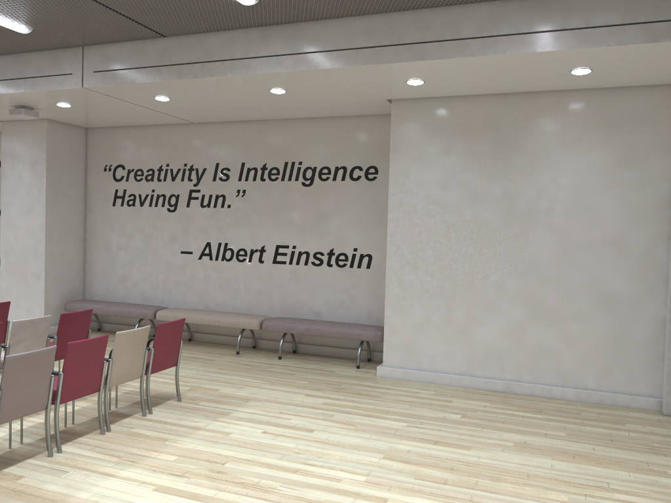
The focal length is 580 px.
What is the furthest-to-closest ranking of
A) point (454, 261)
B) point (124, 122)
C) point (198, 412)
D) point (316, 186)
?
point (124, 122) → point (316, 186) → point (454, 261) → point (198, 412)

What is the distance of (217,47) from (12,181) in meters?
5.30

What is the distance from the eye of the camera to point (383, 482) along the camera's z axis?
14.0 ft

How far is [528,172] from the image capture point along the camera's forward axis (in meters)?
6.73

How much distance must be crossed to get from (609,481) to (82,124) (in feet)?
30.0

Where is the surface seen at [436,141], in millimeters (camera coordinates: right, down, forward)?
(1238, -1357, 7106)

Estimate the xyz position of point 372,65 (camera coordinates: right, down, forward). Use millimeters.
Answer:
(370, -1864, 5814)

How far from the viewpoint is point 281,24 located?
613 centimetres

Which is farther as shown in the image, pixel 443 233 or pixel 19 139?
pixel 19 139

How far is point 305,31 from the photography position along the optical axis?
6.03 meters

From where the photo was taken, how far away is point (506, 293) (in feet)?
22.5

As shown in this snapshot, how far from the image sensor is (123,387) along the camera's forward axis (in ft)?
21.5

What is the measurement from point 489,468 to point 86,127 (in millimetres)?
8654

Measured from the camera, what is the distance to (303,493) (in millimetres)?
4049

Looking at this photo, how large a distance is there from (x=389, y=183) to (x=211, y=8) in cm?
292

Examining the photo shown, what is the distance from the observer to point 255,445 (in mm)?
4932

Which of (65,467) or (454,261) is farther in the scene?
(454,261)

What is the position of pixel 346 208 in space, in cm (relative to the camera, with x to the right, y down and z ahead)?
(16, -63, 845)

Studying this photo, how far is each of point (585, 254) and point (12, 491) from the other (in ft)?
19.2

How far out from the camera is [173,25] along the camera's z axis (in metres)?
6.26

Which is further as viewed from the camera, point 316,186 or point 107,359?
point 316,186

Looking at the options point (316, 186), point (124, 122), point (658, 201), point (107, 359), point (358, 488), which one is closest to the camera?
point (358, 488)

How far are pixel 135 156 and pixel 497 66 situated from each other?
6423 millimetres
